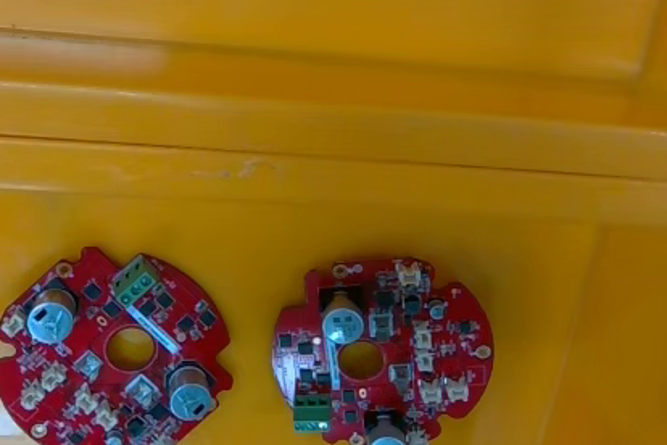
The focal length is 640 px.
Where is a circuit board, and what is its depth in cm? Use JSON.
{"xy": [62, 379], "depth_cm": 25.0}
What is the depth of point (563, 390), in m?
0.28
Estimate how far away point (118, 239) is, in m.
0.25
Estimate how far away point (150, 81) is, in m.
0.18
